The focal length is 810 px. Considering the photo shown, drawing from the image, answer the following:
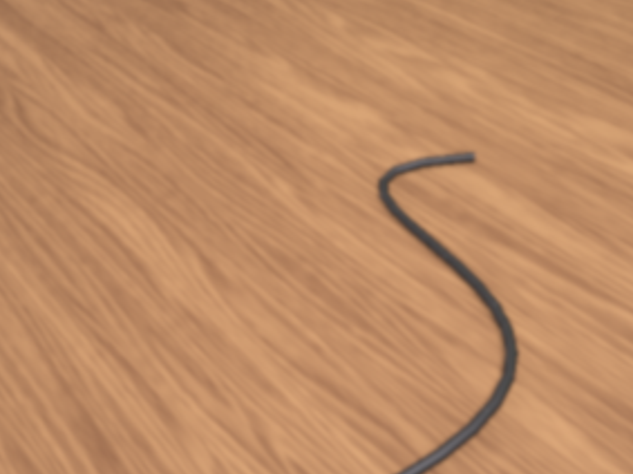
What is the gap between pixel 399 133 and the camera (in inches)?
20.51

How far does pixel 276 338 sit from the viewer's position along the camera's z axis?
0.42 meters

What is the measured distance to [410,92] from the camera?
0.55 m

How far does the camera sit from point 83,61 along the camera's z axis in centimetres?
65.1

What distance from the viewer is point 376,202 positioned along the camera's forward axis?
1.578 ft
